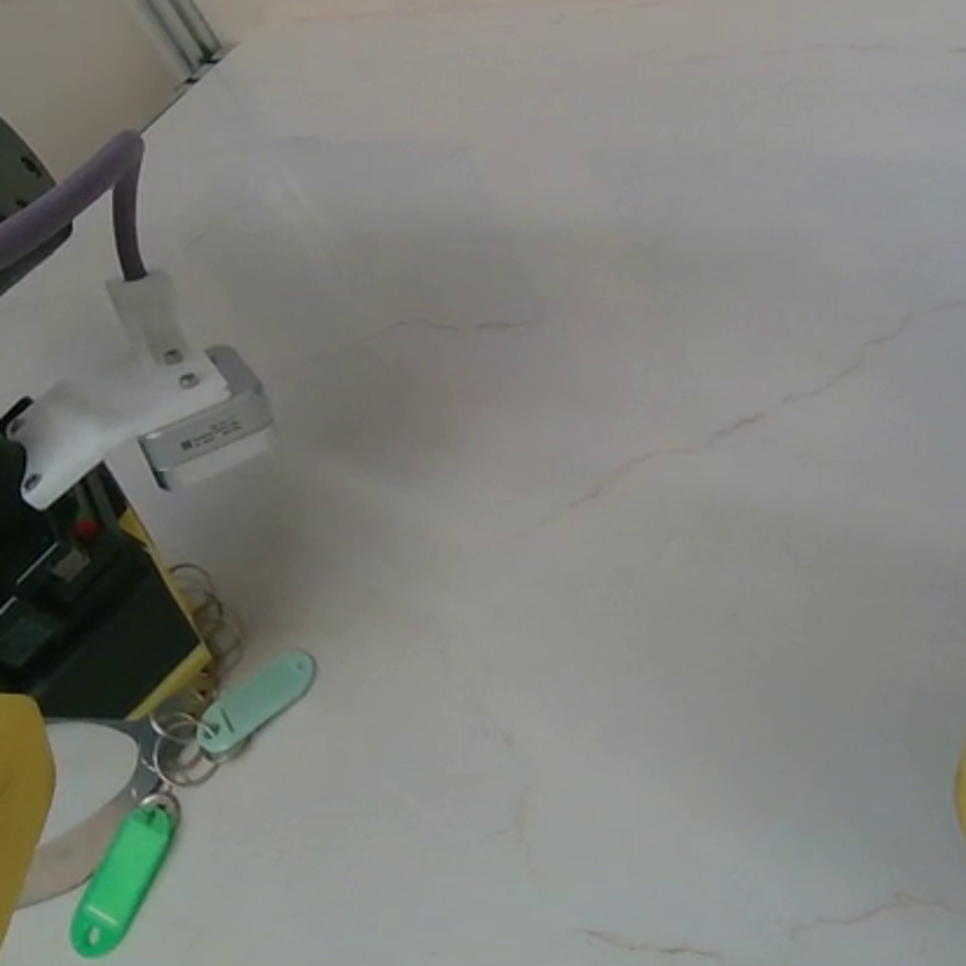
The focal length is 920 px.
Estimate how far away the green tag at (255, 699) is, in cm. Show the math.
True size ≈ 5.0 cm
Edge pixels: (199, 746), (308, 656)
Apparent size = √((308 - 199)² + (746 - 656)²) = 141 px
Distance = focal length × true size / apparent size = 920 × 5.0 / 141 = 32.6 cm
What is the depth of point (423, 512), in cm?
37.5
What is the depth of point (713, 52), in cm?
51.3
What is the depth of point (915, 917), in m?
0.23
